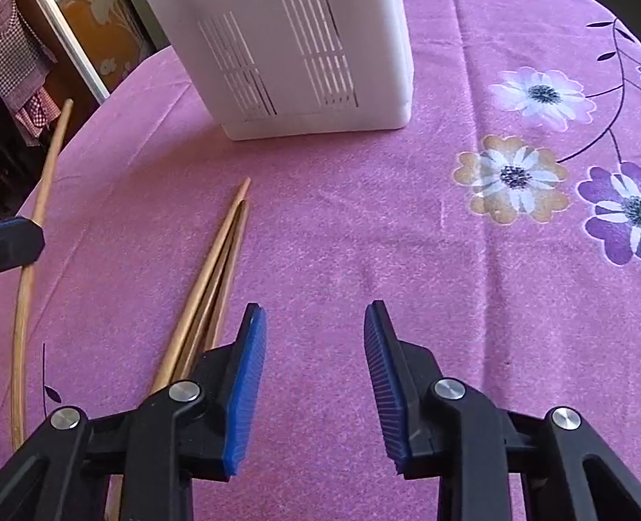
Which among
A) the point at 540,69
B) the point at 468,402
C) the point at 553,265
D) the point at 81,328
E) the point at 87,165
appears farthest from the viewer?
the point at 87,165

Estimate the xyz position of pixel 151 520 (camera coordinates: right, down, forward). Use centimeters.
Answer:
(-2.5, 4.0, 4.6)

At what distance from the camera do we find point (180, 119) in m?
0.32

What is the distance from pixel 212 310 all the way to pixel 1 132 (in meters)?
2.15

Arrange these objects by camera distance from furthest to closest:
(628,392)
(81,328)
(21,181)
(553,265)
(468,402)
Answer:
(21,181)
(81,328)
(553,265)
(628,392)
(468,402)

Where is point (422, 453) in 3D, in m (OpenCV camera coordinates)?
(0.020, 0.038, 0.069)

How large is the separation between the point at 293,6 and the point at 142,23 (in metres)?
1.72

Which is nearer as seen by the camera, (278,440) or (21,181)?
(278,440)

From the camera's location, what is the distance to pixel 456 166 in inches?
7.85

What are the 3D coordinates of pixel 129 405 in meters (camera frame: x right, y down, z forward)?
(-0.092, 0.073, 0.169)

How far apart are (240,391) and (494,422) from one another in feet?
0.17

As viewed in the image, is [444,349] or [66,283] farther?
[66,283]

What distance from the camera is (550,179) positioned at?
177 mm

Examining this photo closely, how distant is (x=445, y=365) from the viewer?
0.14 metres

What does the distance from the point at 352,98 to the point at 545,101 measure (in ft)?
0.41

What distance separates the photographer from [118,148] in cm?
32.1

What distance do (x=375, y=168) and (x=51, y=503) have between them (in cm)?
20.8

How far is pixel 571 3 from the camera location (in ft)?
0.92

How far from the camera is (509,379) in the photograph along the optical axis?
133 millimetres

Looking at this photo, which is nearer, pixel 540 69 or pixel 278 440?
pixel 278 440

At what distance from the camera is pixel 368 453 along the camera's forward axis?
5.26 inches

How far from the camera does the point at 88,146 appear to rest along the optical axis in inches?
13.77

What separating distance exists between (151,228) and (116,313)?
0.205 ft
